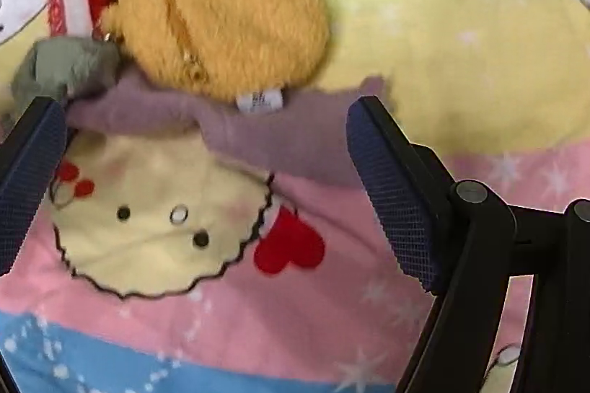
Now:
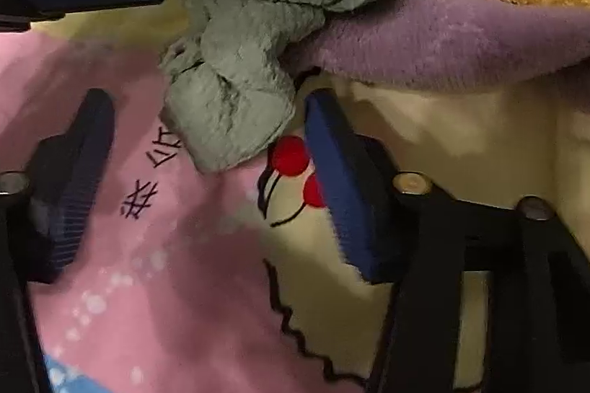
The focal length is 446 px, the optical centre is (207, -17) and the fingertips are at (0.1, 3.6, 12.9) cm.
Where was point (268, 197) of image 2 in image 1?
[55, 192]
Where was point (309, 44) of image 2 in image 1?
[65, 113]
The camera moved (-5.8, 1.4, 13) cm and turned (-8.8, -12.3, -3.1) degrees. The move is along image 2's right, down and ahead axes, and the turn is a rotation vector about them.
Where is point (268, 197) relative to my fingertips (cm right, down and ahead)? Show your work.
Match in image 1: (55, 192)
Lens distortion: too large to triangulate
Estimated depth ≈ 12.3 cm
Right of the camera ≈ 1.9 cm
Down from the camera ≈ 6.5 cm
Offset = (right, down, depth) - fingertips = (1.9, 6.5, 12.3) - (0.1, 3.6, 12.9) = (1.8, 2.9, -0.6) cm
Between the fingers? no
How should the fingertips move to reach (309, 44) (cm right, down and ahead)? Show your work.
Match in image 1: (65, 113)
Lens distortion: too large to triangulate
Estimated depth ≈ 12.5 cm
Right of the camera = (x - centre x) * depth / focal length = (309 - 207) * 12.5 / 446 = 2.9 cm
Down from the camera = (y - centre y) * depth / focal length = (44 - (-17)) * 12.5 / 446 = 1.7 cm
Offset = (right, down, depth) - fingertips = (2.9, 1.7, 12.5) - (0.1, 3.6, 12.9) = (2.8, -1.9, -0.4) cm
Between the fingers? no
